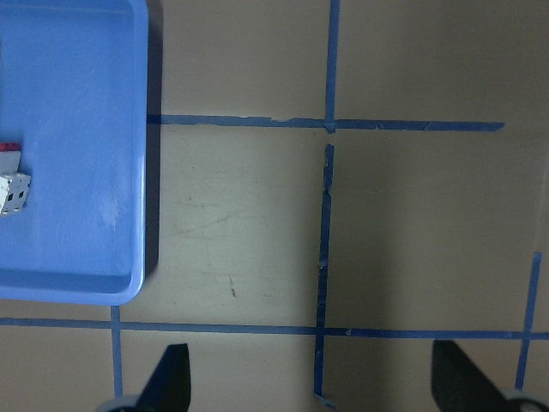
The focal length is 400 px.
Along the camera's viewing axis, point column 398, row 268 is 17.7 inches out.
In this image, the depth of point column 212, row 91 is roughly 16.5 inches.
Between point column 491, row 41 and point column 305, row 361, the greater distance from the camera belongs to point column 305, row 361.
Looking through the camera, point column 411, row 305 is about 18.0 inches away.
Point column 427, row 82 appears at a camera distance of 16.3 inches.
